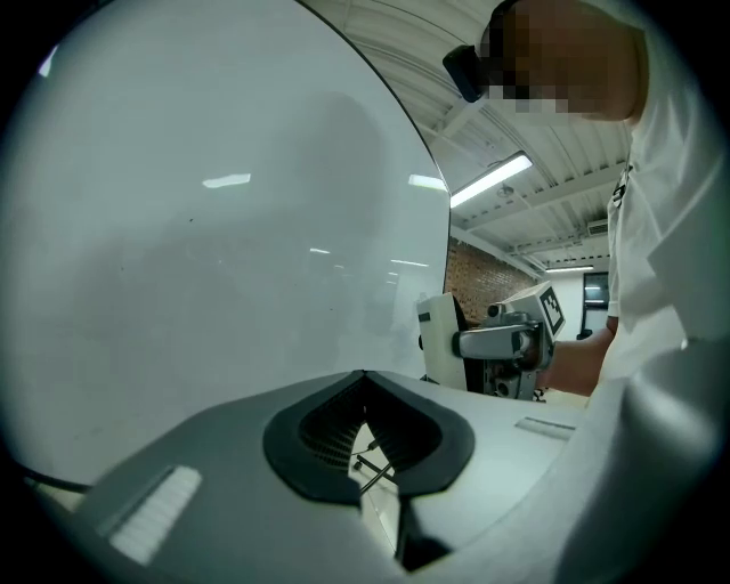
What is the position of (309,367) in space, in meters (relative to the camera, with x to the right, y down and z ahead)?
(-0.085, 0.118, 0.245)

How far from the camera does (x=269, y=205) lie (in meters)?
0.18

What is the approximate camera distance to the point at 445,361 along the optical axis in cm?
14.6

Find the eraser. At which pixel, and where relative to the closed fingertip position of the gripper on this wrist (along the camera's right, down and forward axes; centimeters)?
(436,341), offset (5.9, -0.6, 4.1)

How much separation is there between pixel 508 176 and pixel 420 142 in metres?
1.64

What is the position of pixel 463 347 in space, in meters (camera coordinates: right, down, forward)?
(0.091, 0.052, 0.142)

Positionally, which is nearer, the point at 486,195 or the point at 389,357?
the point at 389,357

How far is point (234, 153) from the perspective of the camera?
0.13 m

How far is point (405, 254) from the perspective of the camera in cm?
45.3

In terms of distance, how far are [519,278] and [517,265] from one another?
40.5 cm

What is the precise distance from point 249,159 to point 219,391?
0.27 m

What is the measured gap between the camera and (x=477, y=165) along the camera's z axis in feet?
5.30

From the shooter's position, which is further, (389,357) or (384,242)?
(389,357)

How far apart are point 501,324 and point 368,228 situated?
0.28 metres

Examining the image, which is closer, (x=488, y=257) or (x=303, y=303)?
(x=303, y=303)

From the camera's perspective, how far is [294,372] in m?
0.23

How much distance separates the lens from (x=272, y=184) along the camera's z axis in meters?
0.17

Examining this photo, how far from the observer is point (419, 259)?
1.745ft

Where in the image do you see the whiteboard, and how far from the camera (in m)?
(207, 252), 0.134 m
